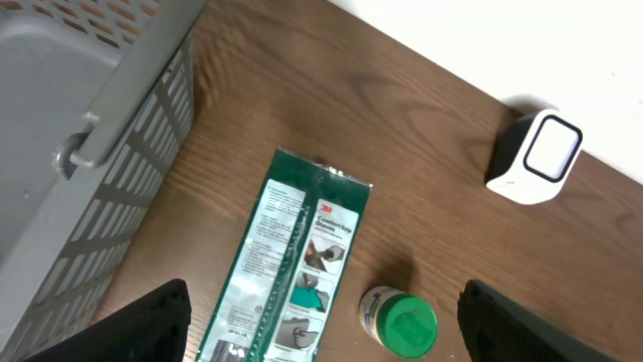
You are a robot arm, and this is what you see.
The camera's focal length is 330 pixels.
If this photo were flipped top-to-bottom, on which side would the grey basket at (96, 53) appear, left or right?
left
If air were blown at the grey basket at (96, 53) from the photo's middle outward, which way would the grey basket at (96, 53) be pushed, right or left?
left
